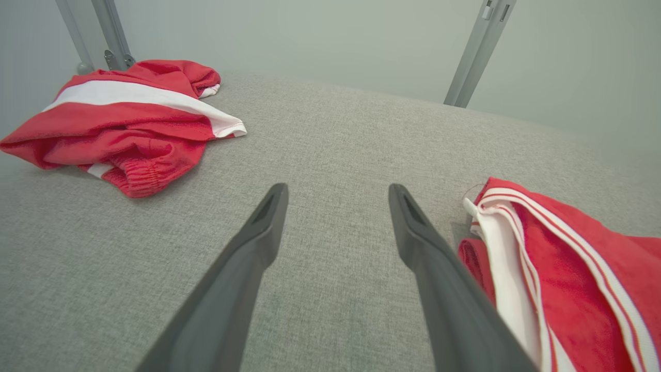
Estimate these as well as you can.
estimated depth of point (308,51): 24 in
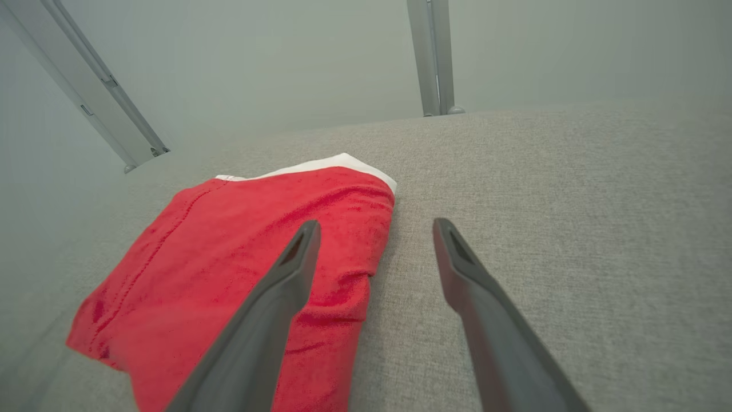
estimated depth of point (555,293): 5 in
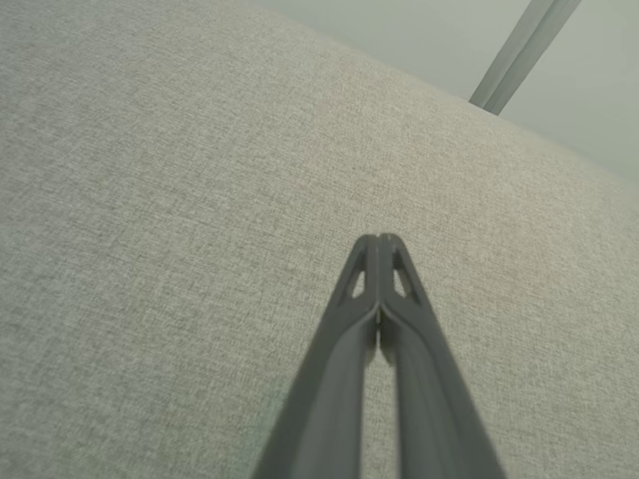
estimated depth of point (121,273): 6 in
